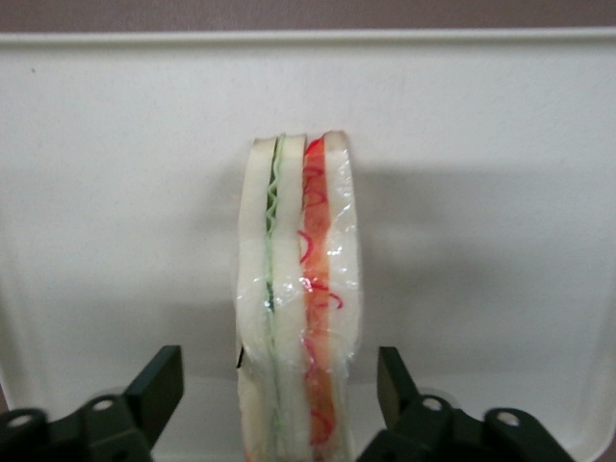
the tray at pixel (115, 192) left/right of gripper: left
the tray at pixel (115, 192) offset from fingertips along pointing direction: 0.05 m
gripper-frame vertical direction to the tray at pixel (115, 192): up
